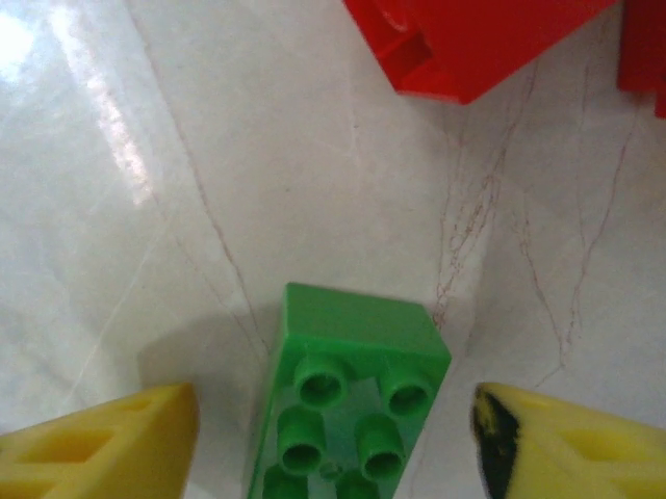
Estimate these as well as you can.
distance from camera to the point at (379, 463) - 3.2 in
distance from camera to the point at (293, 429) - 3.0 in
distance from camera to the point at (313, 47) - 2.7 in
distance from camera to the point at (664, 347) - 4.1 in
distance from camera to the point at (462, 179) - 3.2 in
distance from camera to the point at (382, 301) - 3.5 in
